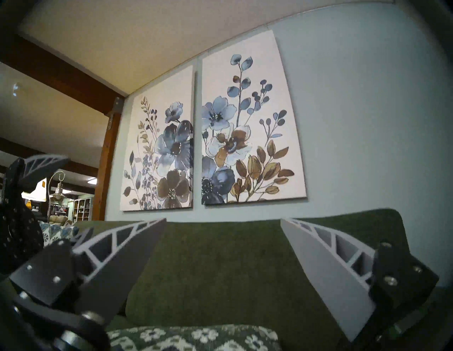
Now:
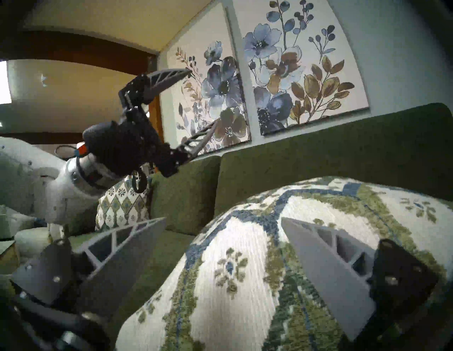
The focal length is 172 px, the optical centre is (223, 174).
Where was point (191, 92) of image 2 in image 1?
[145, 144]
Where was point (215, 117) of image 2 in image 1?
[162, 175]
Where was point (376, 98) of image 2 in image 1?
[315, 190]
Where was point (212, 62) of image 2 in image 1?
[171, 121]
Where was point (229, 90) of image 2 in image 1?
[180, 152]
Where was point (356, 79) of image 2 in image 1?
[297, 168]
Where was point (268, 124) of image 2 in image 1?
[210, 195]
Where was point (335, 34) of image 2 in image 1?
[285, 120]
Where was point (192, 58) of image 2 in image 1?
[154, 111]
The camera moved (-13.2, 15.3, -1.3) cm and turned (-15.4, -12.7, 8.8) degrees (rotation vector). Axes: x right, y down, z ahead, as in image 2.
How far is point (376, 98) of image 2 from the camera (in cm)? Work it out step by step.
Same point in image 1: (315, 190)
Lens distortion: too large to triangulate
Estimated depth ≈ 69.1 cm
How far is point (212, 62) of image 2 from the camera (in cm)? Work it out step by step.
Same point in image 1: (171, 121)
Lens distortion: too large to triangulate
Estimated depth ≈ 130.8 cm
